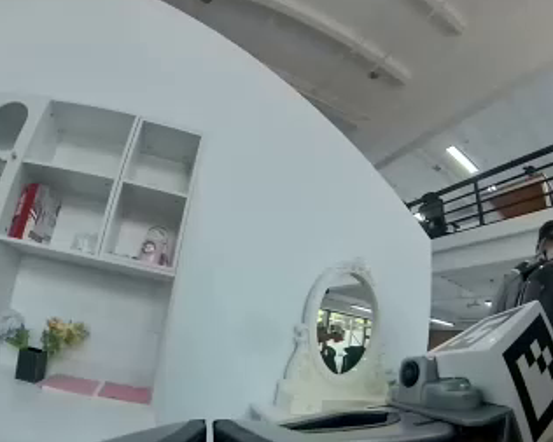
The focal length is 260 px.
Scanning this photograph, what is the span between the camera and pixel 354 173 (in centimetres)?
193.0

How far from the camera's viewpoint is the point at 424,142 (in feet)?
17.172

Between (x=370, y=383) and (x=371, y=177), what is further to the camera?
(x=371, y=177)

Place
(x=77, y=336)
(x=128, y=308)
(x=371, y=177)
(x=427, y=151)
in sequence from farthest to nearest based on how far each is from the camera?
(x=427, y=151) > (x=371, y=177) > (x=128, y=308) > (x=77, y=336)

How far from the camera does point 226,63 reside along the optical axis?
1718 millimetres

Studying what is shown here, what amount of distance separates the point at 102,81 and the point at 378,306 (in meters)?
2.066

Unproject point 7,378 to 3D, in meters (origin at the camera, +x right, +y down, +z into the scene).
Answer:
(-0.913, 0.501, 0.494)

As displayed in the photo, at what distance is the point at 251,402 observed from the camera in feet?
3.543

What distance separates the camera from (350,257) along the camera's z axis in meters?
1.663

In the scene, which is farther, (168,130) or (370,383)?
(370,383)

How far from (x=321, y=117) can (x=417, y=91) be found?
4.019 meters

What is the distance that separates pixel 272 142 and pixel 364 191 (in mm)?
737

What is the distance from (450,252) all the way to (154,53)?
16.031ft

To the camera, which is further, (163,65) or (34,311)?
(163,65)

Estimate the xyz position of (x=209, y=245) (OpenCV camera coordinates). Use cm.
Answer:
(-31.7, 11.1, 123.6)

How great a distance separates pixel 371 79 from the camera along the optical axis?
4955 mm

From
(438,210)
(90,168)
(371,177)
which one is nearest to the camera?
(90,168)

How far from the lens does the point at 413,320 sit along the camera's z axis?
5.975ft

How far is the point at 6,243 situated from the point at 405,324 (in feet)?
7.535

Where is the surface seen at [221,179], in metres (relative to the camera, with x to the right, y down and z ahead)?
(-0.278, -0.225, 1.389)

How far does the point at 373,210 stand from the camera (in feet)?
6.266

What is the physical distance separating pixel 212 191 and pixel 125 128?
1.695 ft

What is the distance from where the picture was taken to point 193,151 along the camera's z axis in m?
1.226
